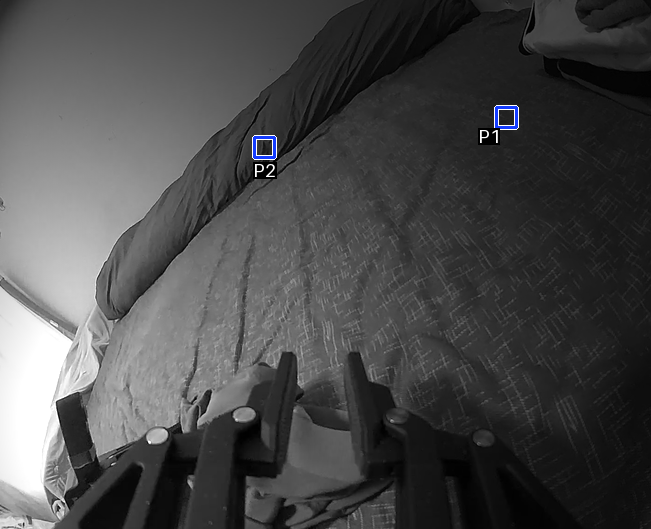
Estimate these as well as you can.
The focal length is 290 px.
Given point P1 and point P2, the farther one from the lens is point P2.
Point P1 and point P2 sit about 24.6 inches from each other.
